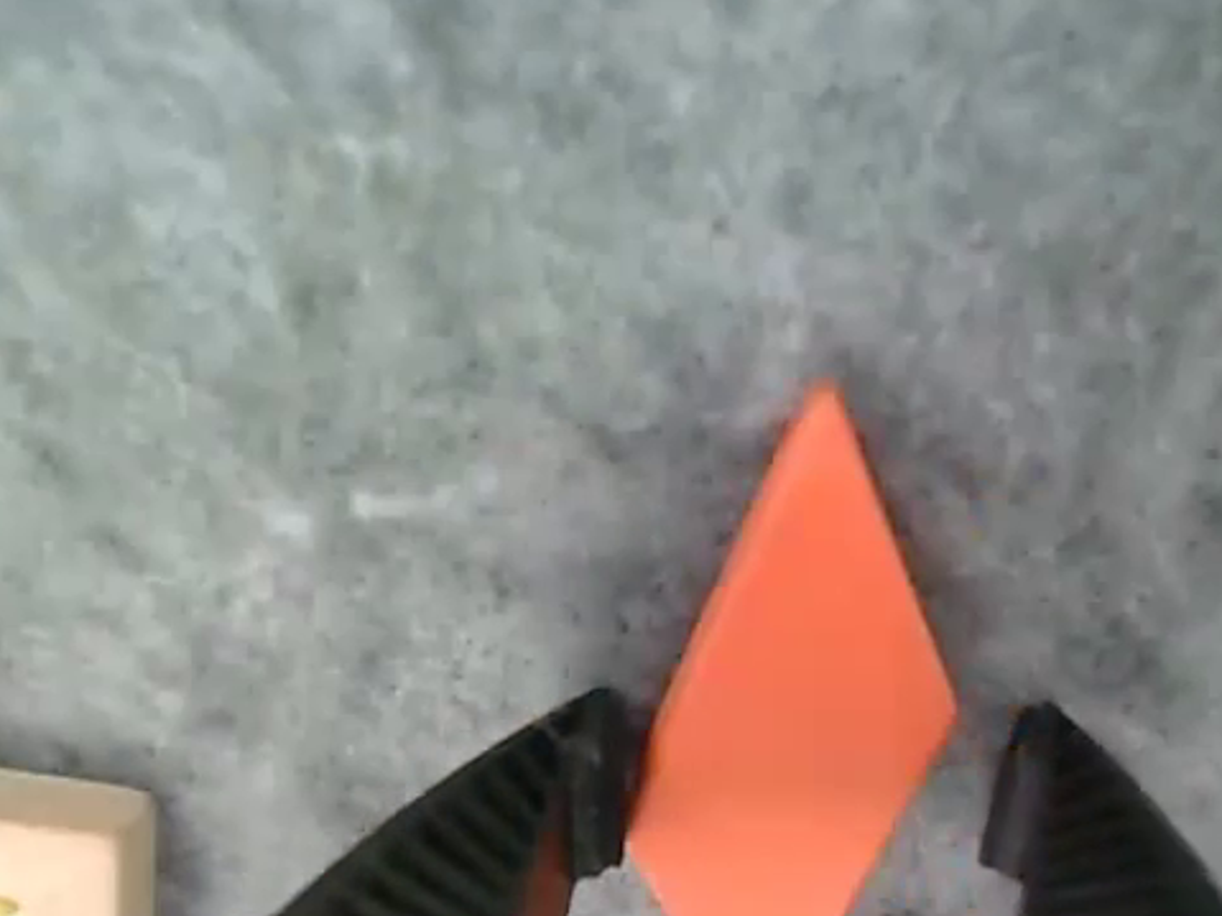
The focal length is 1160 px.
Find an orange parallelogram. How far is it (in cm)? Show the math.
Location: (781, 626)
Opposite edges: (676, 667), (923, 783)
Span in pixels = √((923 - 676)² + (783 - 667)²) = 273 px
Real span ≈ 2.6 cm
Distance from the camera = focal length · real span / span in pixels = 1160 · 2.6 / 273 = 11.0 cm
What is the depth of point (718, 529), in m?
0.11
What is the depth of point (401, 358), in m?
0.10
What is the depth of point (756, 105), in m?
0.09
